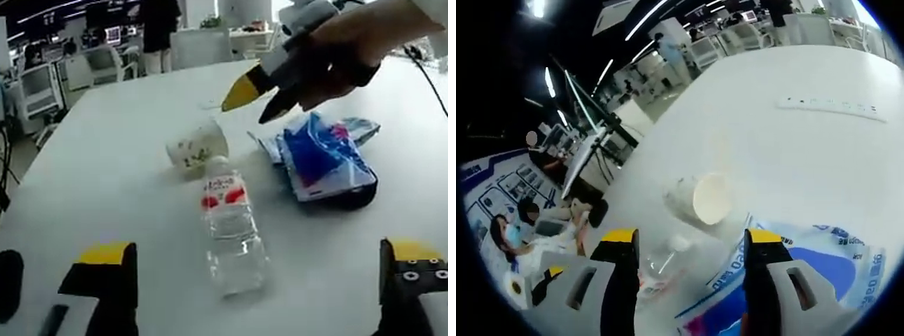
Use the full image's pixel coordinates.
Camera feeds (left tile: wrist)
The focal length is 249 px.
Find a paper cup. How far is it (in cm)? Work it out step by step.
Pixel: (195, 146)
Opposite edges: (174, 166), (223, 132)
Span in the image = sqrt((223 - 174)^2 + (166 - 132)^2) = 60 px
Real span: about 8.9 cm
Distance from the camera = focal length * real span / span in the image = 249 * 8.9 / 60 = 36.9 cm
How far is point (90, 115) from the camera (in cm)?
63.1
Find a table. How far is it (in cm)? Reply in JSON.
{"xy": [110, 149], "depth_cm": 43.8}
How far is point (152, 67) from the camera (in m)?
2.623
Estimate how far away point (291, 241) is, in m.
0.245
